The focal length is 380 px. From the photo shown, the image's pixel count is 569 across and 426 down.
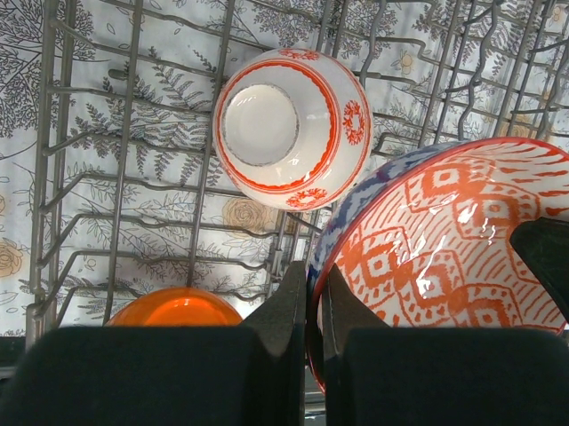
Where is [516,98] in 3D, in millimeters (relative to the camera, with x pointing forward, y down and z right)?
(365, -116, 236)

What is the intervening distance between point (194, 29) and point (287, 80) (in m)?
0.098

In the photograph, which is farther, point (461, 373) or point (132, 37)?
point (132, 37)

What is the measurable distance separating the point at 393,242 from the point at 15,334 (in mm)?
293

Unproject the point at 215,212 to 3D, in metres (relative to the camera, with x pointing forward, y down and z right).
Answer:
(0.317, 0.000, -0.055)

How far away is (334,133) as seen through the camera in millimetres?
226

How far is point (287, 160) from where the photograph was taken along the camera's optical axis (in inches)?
8.88

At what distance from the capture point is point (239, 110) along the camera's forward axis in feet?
0.733

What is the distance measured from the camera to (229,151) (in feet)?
0.753

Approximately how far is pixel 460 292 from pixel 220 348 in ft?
0.546

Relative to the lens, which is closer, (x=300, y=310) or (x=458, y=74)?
(x=300, y=310)

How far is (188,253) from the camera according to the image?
32.1 centimetres

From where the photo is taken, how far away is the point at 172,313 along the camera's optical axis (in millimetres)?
253

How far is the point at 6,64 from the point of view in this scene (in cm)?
25.6

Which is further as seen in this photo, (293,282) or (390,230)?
(390,230)

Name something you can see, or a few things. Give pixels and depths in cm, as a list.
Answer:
- big bowl (452, 239): 16.9 cm
- small red-and-white bowl (292, 129): 21.4 cm

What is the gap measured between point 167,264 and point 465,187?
243 mm

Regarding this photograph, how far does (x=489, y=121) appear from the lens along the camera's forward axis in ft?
1.195
